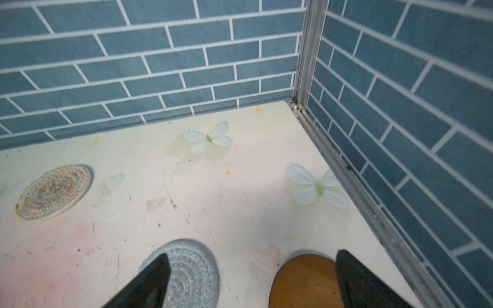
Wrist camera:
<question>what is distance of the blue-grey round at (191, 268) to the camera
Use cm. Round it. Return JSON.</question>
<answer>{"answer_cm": 23}</answer>
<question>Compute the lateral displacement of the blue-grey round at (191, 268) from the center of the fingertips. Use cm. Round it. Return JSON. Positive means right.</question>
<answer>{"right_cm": -8}</answer>
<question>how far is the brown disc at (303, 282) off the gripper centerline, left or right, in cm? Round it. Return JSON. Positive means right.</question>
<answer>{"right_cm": 6}</answer>
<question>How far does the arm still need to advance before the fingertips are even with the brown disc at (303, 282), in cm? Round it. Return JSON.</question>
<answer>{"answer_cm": 6}</answer>
